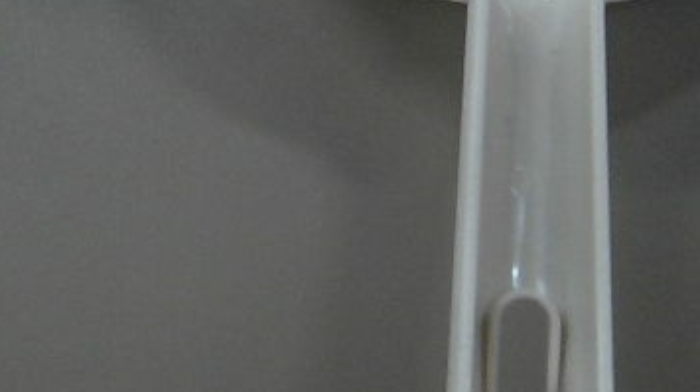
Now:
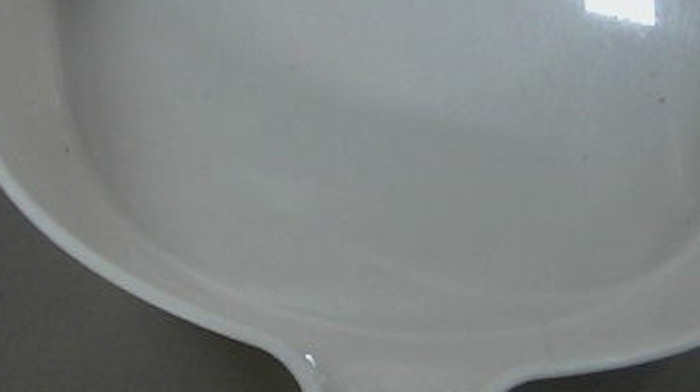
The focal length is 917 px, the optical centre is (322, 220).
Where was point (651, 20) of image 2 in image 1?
out of view
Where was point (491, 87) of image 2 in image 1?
out of view
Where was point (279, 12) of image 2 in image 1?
out of view
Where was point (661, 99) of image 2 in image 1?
out of view
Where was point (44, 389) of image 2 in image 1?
[228, 62]
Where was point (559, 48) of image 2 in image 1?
out of view
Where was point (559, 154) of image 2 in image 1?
out of view
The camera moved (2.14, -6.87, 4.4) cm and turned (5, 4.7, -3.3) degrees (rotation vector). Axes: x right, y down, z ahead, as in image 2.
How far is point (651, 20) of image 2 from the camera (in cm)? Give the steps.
Match in image 1: out of view, so can't triangulate
Depth by eye: about 25.9 cm
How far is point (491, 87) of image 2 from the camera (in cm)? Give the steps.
Match in image 1: out of view, so can't triangulate
Depth by eye: about 25.4 cm
